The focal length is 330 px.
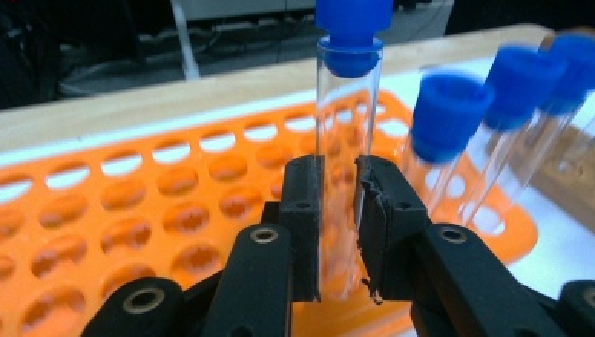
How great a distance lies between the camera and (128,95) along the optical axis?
1.077ft

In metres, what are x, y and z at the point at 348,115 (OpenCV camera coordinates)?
(0.010, -0.010, 0.066)

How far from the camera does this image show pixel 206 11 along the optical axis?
1.469 metres

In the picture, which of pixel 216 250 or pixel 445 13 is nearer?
pixel 216 250

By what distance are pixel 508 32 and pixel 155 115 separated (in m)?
0.467

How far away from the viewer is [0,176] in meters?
0.150

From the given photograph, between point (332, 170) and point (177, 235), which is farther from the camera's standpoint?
point (177, 235)

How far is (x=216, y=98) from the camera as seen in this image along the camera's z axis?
326mm

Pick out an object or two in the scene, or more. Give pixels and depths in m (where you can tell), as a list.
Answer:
- clear test tube (342, 143)
- orange rack (135, 219): 0.134 m

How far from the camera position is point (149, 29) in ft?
6.164

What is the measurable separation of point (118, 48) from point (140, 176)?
61.24 inches

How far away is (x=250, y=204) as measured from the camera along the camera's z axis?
14.0 cm

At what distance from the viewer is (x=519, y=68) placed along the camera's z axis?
0.079 meters

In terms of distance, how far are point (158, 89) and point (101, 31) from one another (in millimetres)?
1389

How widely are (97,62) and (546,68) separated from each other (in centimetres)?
200.6

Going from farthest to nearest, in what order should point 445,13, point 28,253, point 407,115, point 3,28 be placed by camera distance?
point 445,13
point 3,28
point 407,115
point 28,253

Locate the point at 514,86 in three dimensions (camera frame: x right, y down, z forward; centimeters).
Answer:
(5.3, -2.0, 8.0)

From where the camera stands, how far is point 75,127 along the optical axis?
11.34 inches
